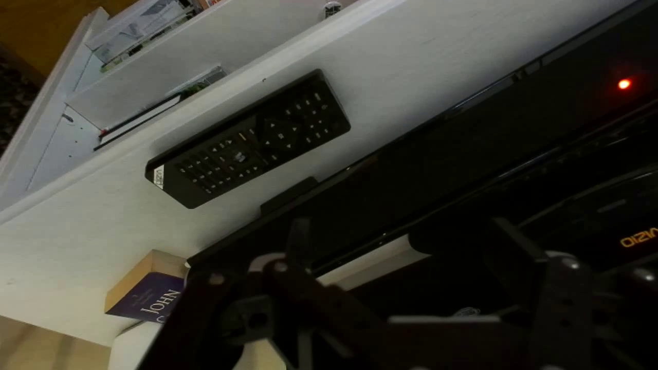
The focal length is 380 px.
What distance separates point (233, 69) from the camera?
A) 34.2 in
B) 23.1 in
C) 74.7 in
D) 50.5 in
B
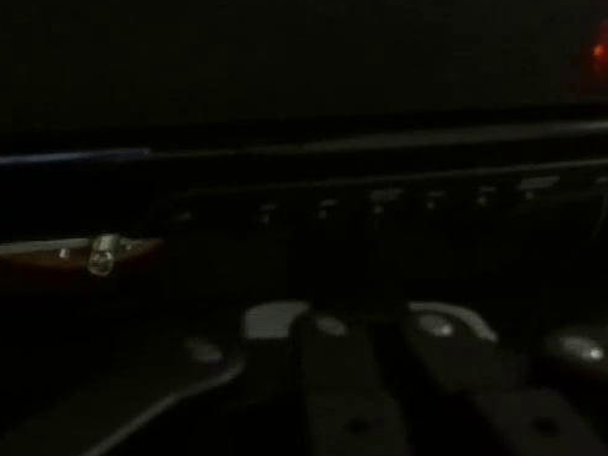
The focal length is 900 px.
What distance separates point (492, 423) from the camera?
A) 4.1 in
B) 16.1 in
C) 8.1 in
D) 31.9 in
A
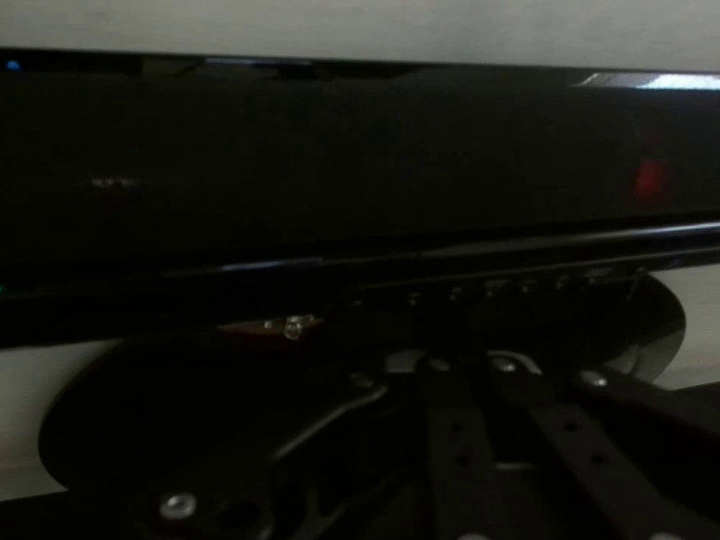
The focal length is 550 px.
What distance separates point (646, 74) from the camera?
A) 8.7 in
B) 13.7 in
A
